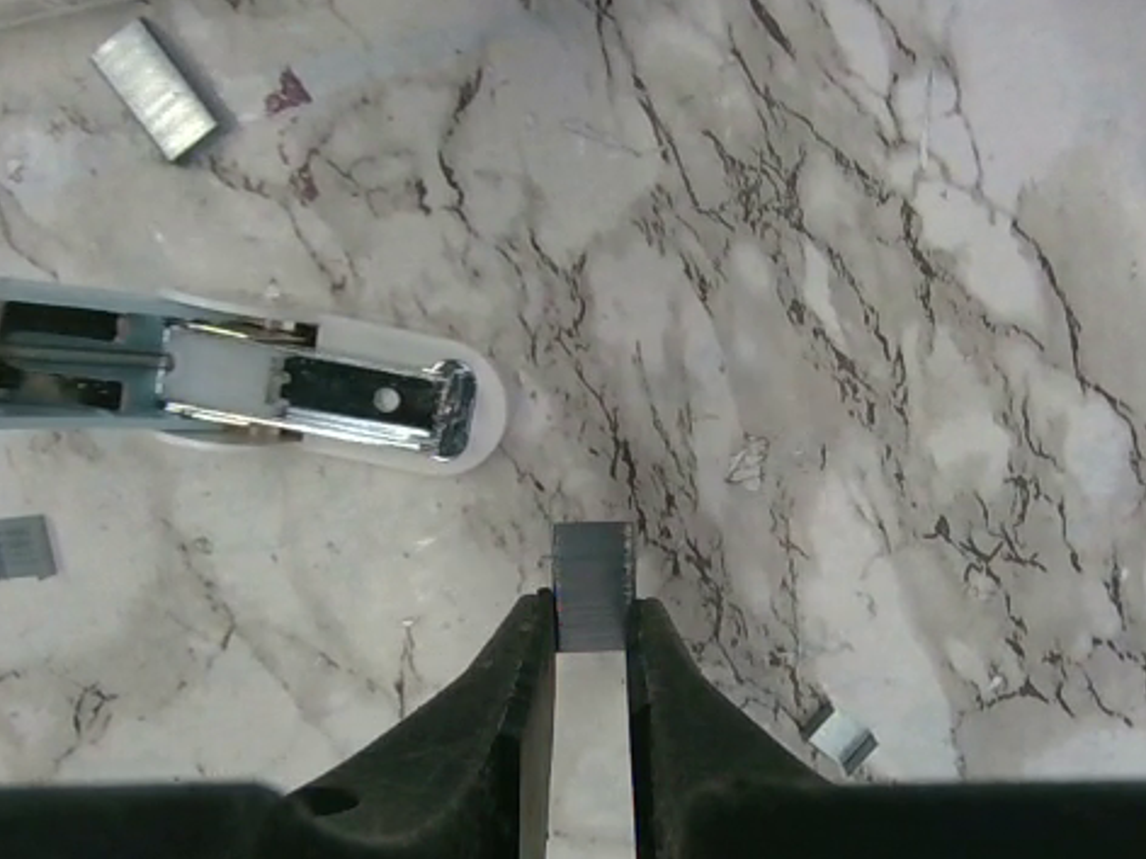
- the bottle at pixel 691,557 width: bottle not visible
- the staples at pixel 588,571 grasp width: 12 mm
